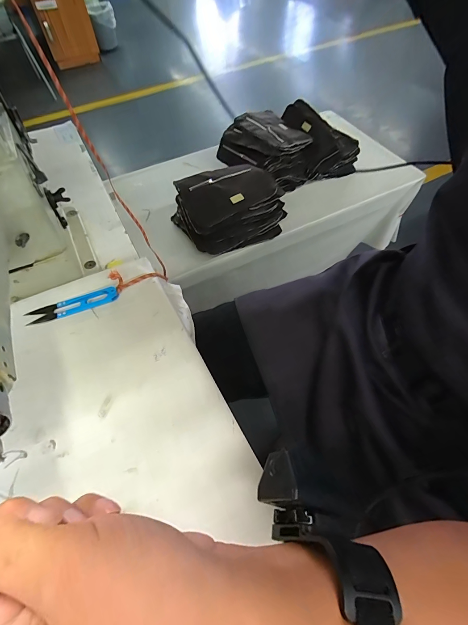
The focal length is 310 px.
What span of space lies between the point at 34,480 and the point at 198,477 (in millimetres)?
139

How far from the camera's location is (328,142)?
0.80 meters

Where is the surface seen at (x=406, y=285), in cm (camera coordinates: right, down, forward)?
(21.6, -3.5, 39.1)

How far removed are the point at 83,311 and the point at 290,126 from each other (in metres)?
0.76

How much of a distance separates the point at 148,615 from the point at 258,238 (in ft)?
2.28

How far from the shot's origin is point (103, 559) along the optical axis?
114 mm

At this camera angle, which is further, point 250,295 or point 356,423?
point 250,295

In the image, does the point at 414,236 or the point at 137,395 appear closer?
the point at 137,395

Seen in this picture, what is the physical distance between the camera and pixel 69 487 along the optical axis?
10.16 inches

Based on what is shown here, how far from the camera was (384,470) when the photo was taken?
0.37 m

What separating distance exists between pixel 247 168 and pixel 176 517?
0.69 metres

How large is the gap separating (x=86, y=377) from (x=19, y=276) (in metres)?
0.15

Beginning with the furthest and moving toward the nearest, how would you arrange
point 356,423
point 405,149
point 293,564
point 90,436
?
1. point 405,149
2. point 356,423
3. point 90,436
4. point 293,564

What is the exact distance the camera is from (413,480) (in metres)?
0.35

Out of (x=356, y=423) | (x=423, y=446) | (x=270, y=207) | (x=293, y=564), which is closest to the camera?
(x=293, y=564)

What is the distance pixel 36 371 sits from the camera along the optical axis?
319 millimetres

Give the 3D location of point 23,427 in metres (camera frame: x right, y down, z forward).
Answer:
(-0.193, 0.106, 0.286)

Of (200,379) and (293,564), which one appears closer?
(293,564)

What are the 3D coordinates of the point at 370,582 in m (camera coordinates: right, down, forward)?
(0.066, 0.130, 0.150)

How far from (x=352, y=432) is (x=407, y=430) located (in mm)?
63

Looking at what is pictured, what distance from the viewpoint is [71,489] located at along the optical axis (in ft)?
0.84

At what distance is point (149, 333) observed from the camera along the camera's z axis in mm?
340

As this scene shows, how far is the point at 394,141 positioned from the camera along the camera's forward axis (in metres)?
2.03
